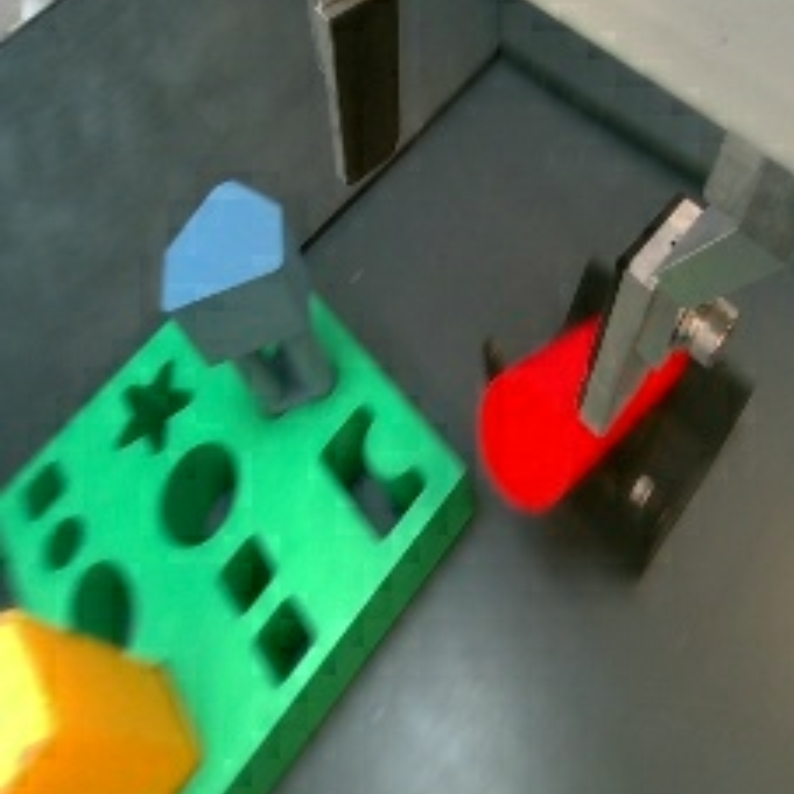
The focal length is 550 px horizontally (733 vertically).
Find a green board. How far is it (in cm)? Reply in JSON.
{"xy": [264, 561], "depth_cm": 34.1}
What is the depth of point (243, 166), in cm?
44.8
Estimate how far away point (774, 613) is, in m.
0.305
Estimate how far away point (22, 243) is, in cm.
39.5
